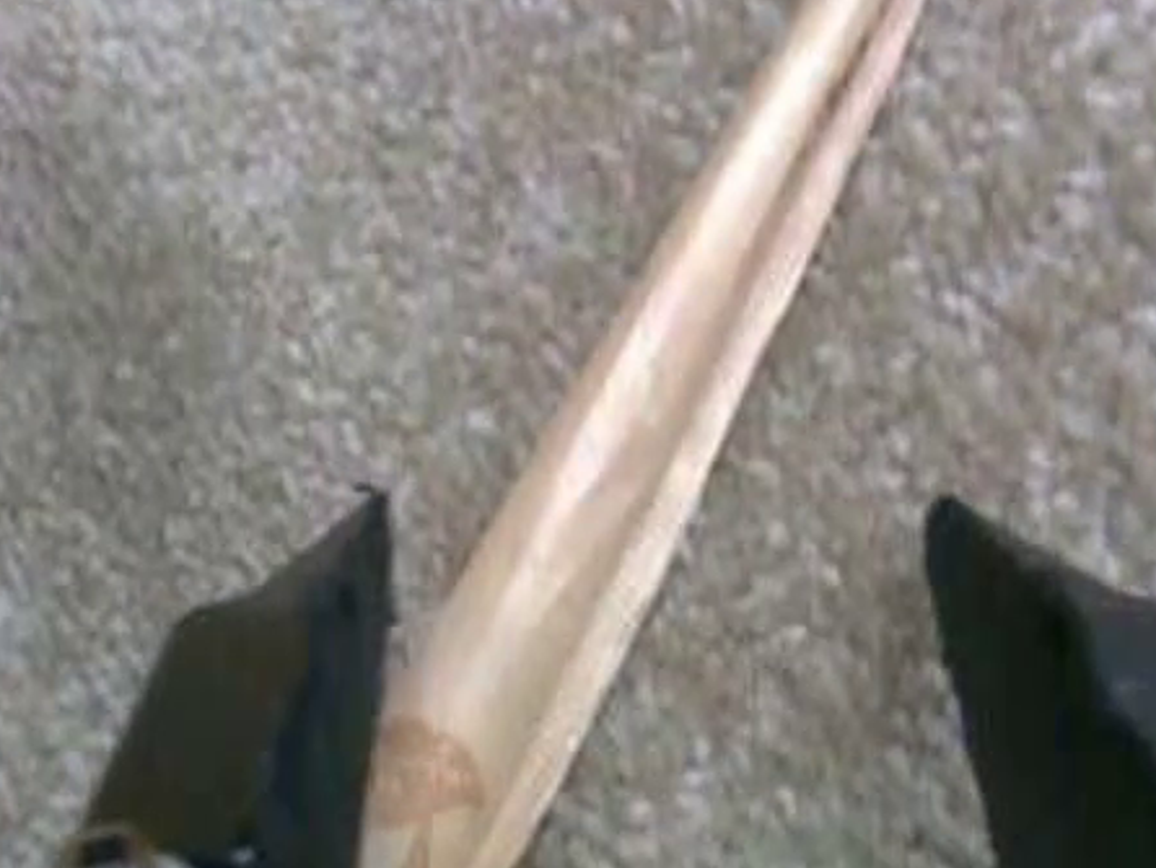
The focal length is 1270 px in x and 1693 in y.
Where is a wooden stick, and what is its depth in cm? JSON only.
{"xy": [501, 693], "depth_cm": 14.8}
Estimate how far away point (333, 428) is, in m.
0.18
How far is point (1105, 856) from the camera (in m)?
0.09
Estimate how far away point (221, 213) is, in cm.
19.8
